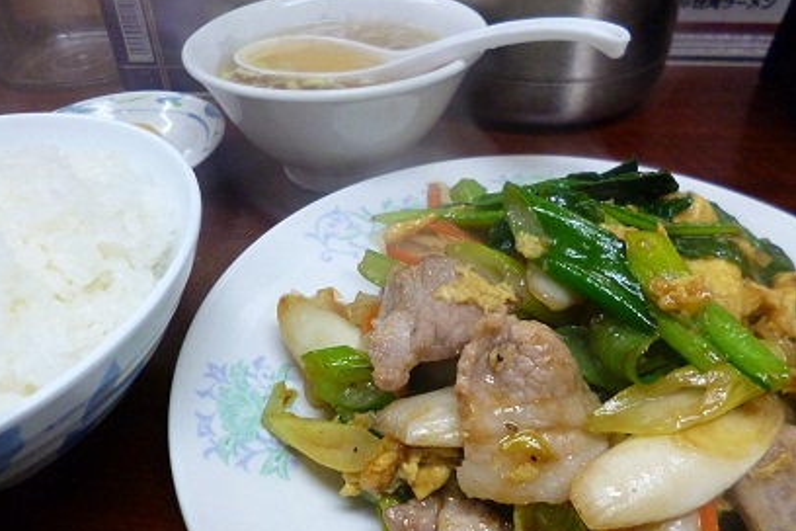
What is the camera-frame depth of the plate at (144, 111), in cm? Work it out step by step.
Edge pixels: (72, 103), (206, 159)
Physical size across the view ≈ 6.6 cm
Size in the image = √((206 − 72)² + (159 − 103)²) = 145 px
Focal length ≈ 640 px
Distance = focal length × physical size ÷ size in the image = 640 × 6.6 ÷ 145 = 29.1 cm
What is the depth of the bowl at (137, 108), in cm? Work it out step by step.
Edge pixels: (73, 103), (207, 157)
Physical size across the view ≈ 6.6 cm
Size in the image = √((207 − 73)² + (157 − 103)²) = 144 px
Distance = focal length × physical size ÷ size in the image = 640 × 6.6 ÷ 144 = 29.3 cm
